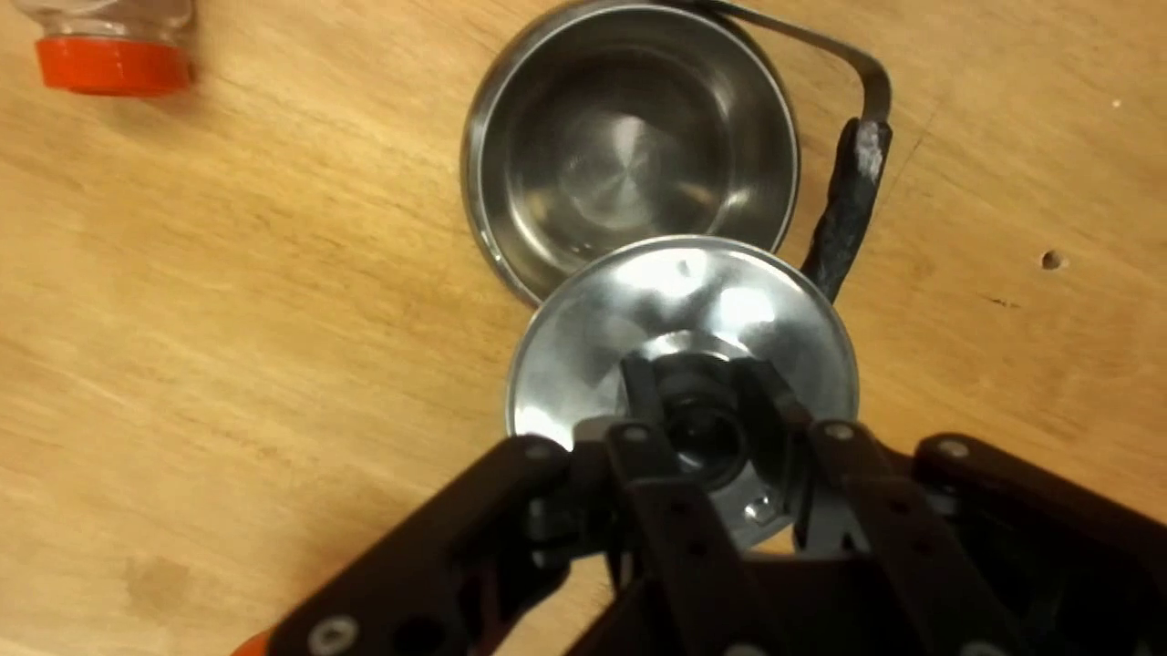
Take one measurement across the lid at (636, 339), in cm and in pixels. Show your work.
Actual size ≈ 8.8 cm
Endpoints: (516, 352), (840, 319)
Size in pixels = sqrt((840 - 516)^2 + (352 - 319)^2) = 326 px
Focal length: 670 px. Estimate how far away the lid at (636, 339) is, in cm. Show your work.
Distance = focal length * actual size / size in pixels = 670 * 8.8 / 326 = 18.1 cm
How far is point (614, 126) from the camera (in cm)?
25.6
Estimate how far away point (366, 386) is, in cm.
30.0
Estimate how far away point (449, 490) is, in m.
0.107
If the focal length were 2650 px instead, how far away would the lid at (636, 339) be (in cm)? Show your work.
Distance = focal length * actual size / size in pixels = 2650 * 8.8 / 326 = 71.5 cm
